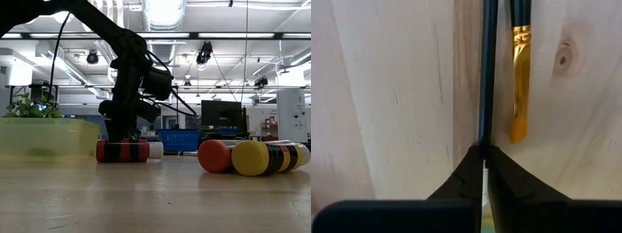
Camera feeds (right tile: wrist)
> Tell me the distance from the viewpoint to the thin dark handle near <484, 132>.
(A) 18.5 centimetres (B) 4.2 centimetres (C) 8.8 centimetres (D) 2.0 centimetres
(C) 8.8 centimetres
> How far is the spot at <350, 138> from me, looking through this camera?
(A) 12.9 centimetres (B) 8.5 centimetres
(B) 8.5 centimetres
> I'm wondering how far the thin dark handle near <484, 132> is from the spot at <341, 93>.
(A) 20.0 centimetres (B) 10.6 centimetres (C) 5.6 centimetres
(C) 5.6 centimetres
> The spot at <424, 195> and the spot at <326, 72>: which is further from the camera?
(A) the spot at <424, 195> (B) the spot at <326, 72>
(A) the spot at <424, 195>
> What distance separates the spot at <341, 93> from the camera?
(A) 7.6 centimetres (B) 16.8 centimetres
(A) 7.6 centimetres
